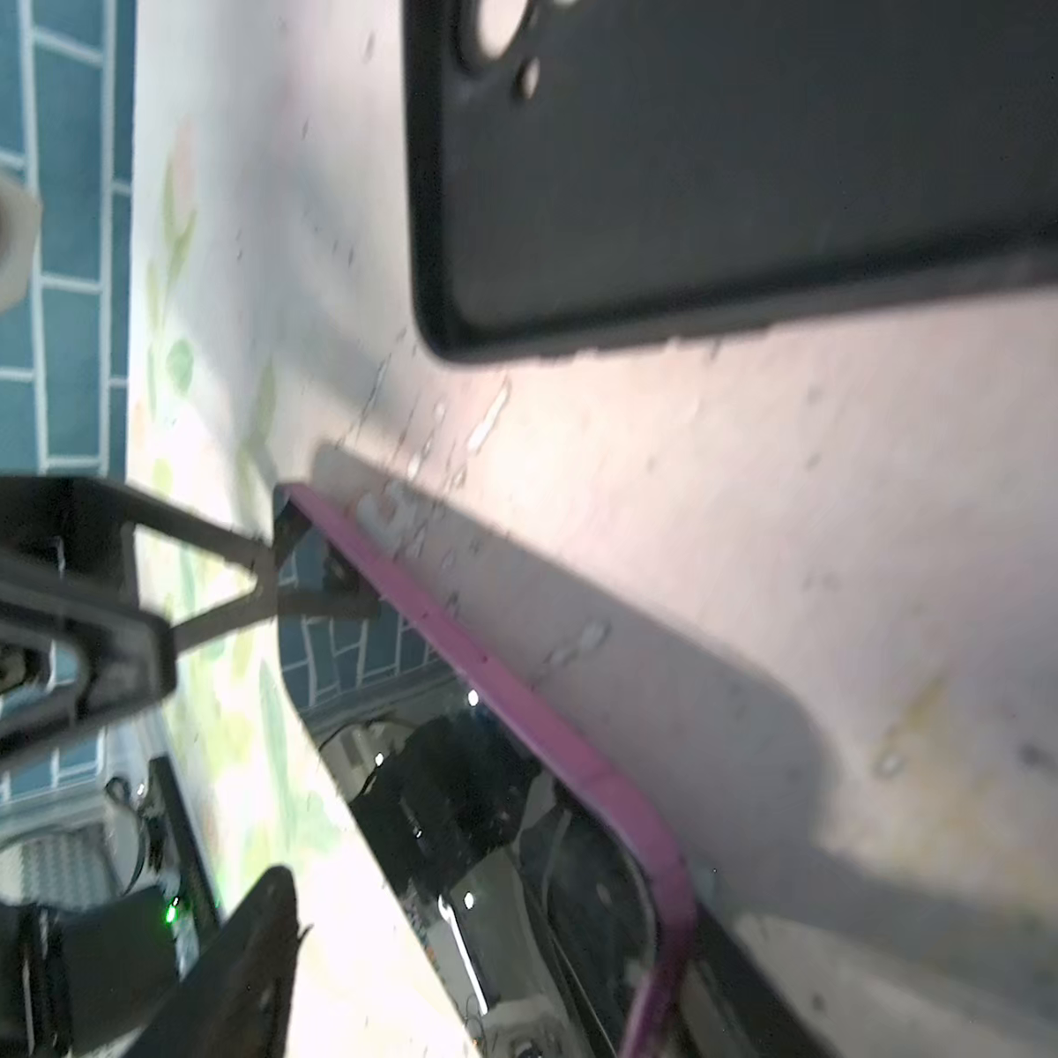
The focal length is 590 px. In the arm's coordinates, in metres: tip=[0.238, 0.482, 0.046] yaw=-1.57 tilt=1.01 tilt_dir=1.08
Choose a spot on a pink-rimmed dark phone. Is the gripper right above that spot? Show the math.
Pink-rimmed dark phone: at (525, 850)
Going straight down, the gripper lands at: (533, 854)
Gap right in the image: about -0.001 m
Gap up in the image: about 0.000 m
Image right, in the arm's axes = (cos(yaw), sin(yaw)) = (cos(-1.57), sin(-1.57)) = (0.001, -1.000)
Image up, in the arm's axes = (-sin(yaw), cos(yaw)) = (1.000, 0.001)
Move = gap right * image right + gap up * image up = -0.001 * (0.001, -1.000) + 0.000 * (1.000, 0.001) = (0.000, 0.001) m
Goal = tip + move = (0.238, 0.482) + (0.000, 0.001) = (0.238, 0.483) m
Length of the move = sqrt(0.000^2 + 0.001^2) = 0.001 m
Lined up (within 0.02 m)? 0.001 < 0.02, so yes
